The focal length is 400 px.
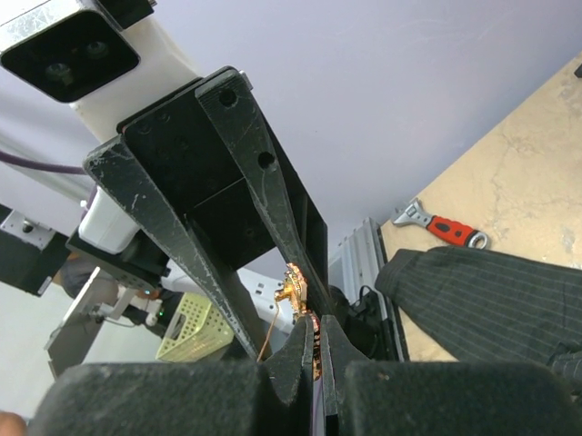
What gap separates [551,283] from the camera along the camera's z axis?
421 millimetres

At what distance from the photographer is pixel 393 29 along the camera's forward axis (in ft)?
1.975

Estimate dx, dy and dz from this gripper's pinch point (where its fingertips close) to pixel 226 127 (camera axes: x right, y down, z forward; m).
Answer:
(-0.039, -0.079, 0.037)

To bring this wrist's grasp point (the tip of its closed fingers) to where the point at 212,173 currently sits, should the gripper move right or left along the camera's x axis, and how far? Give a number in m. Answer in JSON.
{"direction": "left", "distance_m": 0.050}

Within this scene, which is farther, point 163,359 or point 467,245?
point 163,359

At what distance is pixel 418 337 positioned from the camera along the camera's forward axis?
556 millimetres

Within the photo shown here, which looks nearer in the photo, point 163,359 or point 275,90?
point 275,90

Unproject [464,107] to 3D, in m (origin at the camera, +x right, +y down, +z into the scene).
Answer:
(0.303, -0.194, 0.667)

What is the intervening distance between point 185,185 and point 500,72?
24.41 inches

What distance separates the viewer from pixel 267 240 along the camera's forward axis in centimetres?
23.3

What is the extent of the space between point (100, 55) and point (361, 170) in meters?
0.631

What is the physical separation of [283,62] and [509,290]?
48.0cm

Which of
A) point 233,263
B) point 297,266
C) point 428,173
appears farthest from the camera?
point 428,173

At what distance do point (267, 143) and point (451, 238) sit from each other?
482mm

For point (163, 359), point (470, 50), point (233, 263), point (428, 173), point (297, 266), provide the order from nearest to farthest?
point (297, 266)
point (233, 263)
point (470, 50)
point (428, 173)
point (163, 359)

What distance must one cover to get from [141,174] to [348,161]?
603mm

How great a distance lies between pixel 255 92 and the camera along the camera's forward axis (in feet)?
2.233

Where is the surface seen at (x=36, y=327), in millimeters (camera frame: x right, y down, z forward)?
(-1631, 706, 2654)

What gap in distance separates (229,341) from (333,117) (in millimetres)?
542

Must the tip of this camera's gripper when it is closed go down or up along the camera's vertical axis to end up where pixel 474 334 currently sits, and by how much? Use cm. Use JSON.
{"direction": "down", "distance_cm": 10.9}

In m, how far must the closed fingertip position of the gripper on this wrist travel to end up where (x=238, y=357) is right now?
0.929

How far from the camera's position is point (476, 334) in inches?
18.61

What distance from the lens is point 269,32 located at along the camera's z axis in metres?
0.619

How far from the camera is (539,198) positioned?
500 millimetres

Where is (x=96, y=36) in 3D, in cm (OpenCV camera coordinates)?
(-7.7, -7.2, 16.4)

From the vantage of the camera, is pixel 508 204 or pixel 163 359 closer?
pixel 508 204

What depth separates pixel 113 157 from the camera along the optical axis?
0.598 feet
